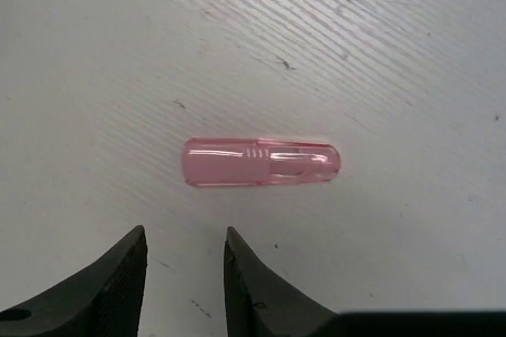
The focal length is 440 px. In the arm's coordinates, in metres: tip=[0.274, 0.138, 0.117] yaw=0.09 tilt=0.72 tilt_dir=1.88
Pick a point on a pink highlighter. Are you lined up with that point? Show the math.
Pink highlighter: pixel (214, 162)
Spot straight below the gripper: (224, 186)
Error right in the picture: about -0.006 m
Error up in the picture: about 0.013 m
Picture right, in the arm's axes = (cos(yaw), sin(yaw)) = (cos(0.09), sin(0.09)) = (0.996, 0.090)
Picture up, in the arm's axes = (-sin(yaw), cos(yaw)) = (-0.090, 0.996)
Move = error right * picture right + error up * picture up = -0.006 * (0.996, 0.090) + 0.013 * (-0.090, 0.996) = (-0.007, 0.012) m
Goal = tip + move = (0.274, 0.138) + (-0.007, 0.012) = (0.267, 0.150) m
Distance to move = sqrt((-0.007)^2 + 0.012^2) = 0.014 m
Lined up (within 0.02 m)? 0.014 < 0.02, so yes
